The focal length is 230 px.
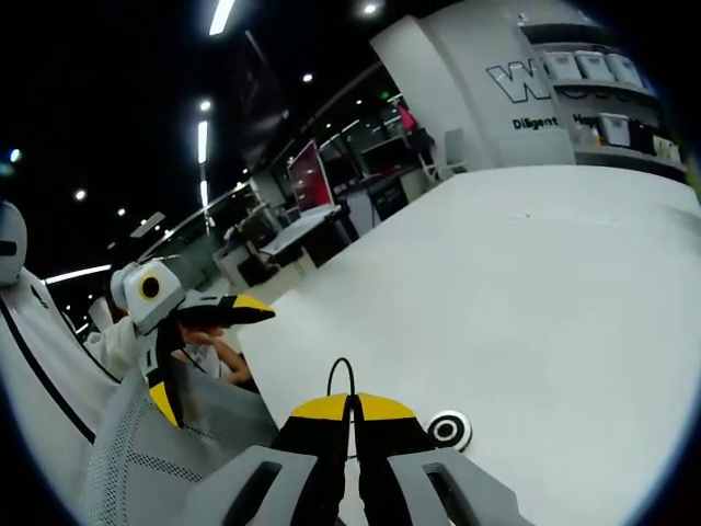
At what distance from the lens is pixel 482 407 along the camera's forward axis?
16.4 centimetres

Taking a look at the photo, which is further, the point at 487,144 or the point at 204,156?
the point at 204,156

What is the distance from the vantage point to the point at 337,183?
8.971ft

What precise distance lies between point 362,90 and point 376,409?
399.2cm

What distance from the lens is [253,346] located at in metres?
0.439

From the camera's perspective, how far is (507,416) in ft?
0.464

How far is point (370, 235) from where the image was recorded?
2.353ft

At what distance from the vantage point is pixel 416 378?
228mm

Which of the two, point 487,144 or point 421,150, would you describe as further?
point 421,150

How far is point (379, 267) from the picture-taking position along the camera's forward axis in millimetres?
494

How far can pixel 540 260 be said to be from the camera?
0.274 m

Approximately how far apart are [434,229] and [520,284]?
1.027 ft

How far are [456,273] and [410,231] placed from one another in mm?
268

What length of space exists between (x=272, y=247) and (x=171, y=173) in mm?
3754

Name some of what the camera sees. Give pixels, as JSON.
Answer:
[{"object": "rubber ring", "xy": [341, 362]}]

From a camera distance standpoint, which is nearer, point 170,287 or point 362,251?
point 170,287

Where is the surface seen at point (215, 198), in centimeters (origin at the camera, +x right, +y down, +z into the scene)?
(-291.4, -170.9, 404.6)

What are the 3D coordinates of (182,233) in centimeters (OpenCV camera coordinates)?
(-360.1, -97.0, 384.2)
